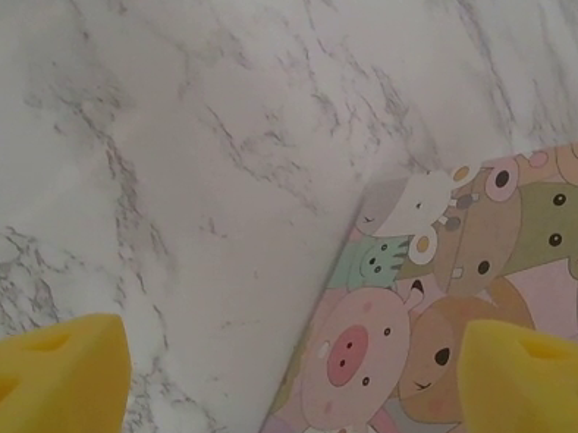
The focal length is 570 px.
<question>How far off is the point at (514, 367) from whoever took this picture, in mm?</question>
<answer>I'd estimate 76 millimeters.</answer>
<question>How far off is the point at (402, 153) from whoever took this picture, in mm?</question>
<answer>I'd estimate 356 millimeters.</answer>
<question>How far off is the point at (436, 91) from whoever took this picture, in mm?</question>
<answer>I'd estimate 384 millimeters.</answer>
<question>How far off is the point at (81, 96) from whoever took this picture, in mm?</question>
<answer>I'd estimate 242 millimeters.</answer>
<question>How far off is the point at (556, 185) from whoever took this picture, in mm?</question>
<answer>I'd estimate 226 millimeters.</answer>
